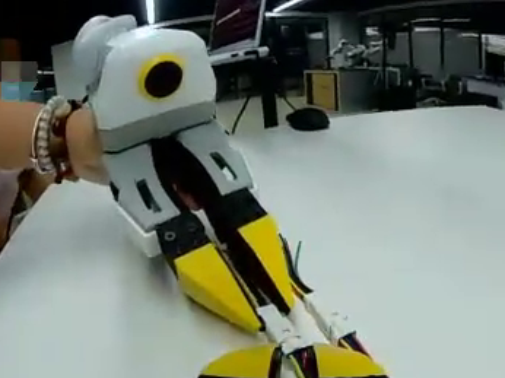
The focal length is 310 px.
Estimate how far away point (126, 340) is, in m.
0.142
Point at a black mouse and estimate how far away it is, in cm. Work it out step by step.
Location: (307, 118)
Endpoints: (286, 118), (329, 118)
Apparent span = 329 − 286 = 43 px
Real span ≈ 8.0 cm
Depth = focal length × real span ÷ apparent span = 310 × 8.0 ÷ 43 = 57.7 cm
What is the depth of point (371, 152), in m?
0.398
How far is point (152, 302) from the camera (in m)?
0.170
